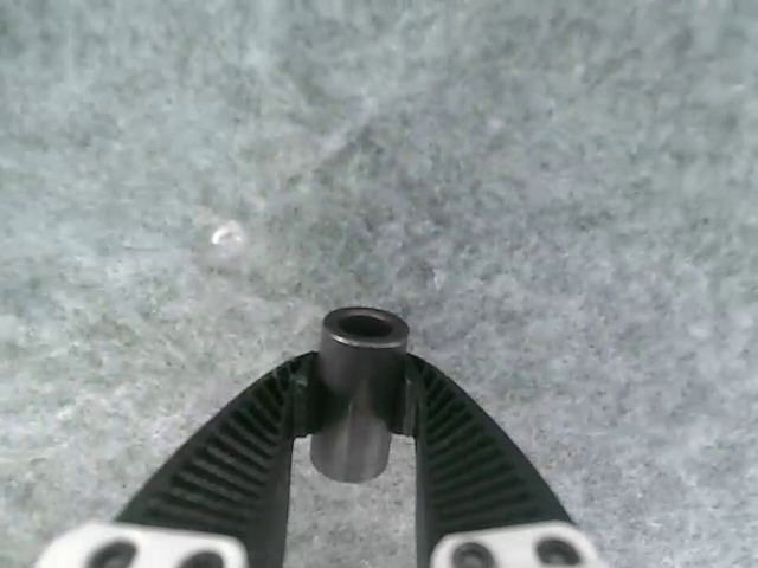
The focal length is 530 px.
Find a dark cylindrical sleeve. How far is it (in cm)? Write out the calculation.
Location: (358, 404)
Edge pixels: (354, 481), (368, 308)
Span in pixels = sqrt((368 - 354)^2 + (481 - 308)^2) = 174 px
True span: about 3.9 cm
Distance = focal length * true span / span in pixels = 530 * 3.9 / 174 = 11.9 cm
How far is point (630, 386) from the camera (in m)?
0.136
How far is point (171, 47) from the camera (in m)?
0.112
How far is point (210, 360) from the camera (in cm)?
13.3
